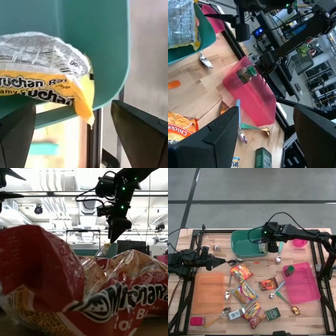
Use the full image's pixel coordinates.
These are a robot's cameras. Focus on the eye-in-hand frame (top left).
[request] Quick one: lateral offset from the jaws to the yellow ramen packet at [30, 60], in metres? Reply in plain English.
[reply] Measured sideways from the fingers, the position of the yellow ramen packet at [30, 60] is 0.037 m left.
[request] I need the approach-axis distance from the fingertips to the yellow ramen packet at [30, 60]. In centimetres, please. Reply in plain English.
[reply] Moving straight along its axis, the tool tip reaches the level of the yellow ramen packet at [30, 60] after 3.2 cm.
